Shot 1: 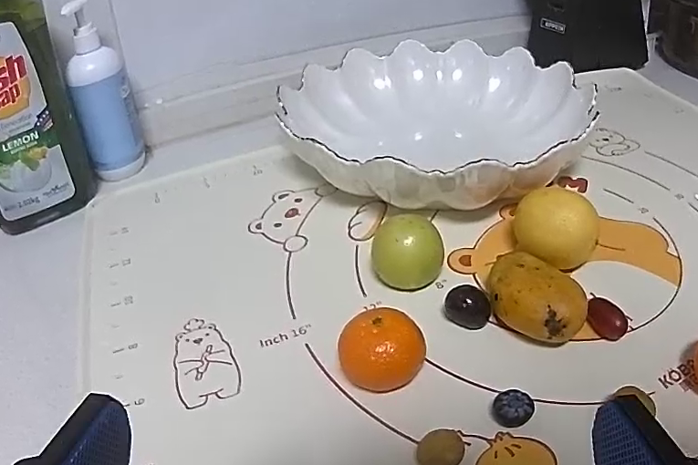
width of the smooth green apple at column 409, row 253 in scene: 5 centimetres
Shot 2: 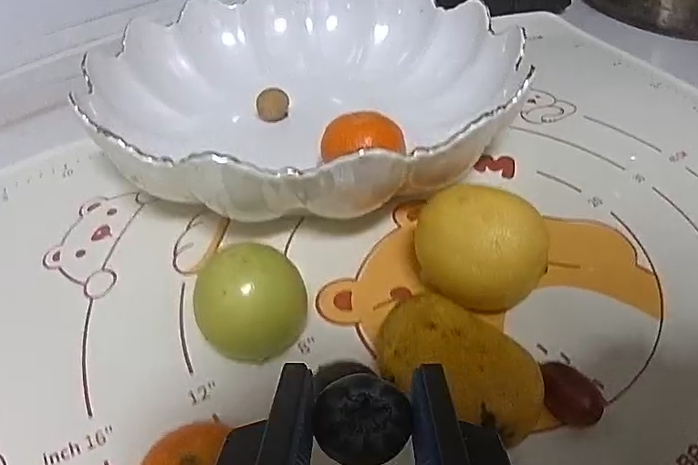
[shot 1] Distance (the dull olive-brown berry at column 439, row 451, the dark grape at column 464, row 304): 10 centimetres
